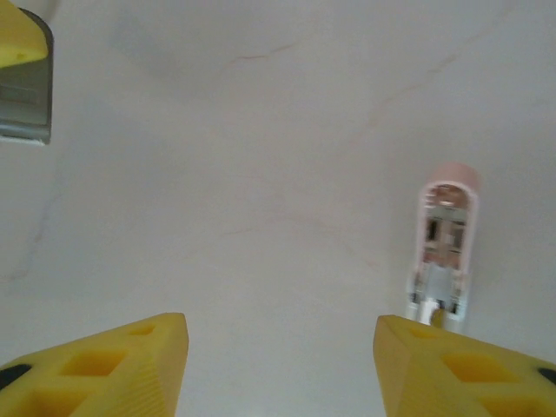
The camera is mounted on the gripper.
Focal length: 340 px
- Where along the depth axis is the stapler at (442,252), counting from the camera, in m?
= 0.168
- am I lined up on the stapler at (442,252) to within 0.04 m
= No
